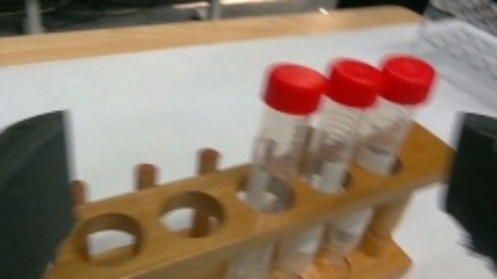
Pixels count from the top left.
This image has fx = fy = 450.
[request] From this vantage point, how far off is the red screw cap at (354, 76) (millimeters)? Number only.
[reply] 158
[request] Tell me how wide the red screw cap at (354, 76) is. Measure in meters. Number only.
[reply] 0.018
